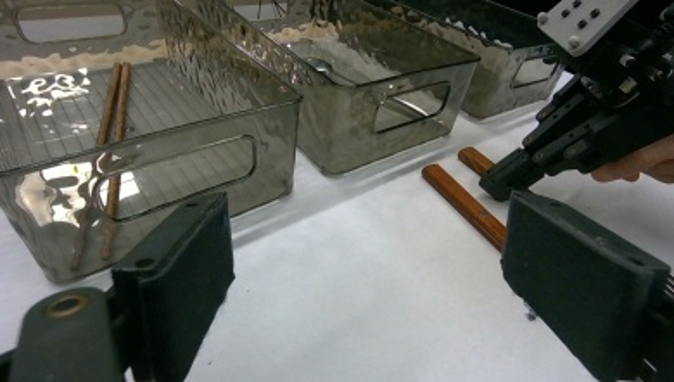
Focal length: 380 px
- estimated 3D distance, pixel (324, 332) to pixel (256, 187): 9.9 cm.
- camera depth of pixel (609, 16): 19.3 cm.
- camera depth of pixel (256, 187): 24.1 cm.
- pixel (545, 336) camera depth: 20.7 cm.
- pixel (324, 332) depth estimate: 19.4 cm.
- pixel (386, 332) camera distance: 19.8 cm.
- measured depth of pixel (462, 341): 19.9 cm.
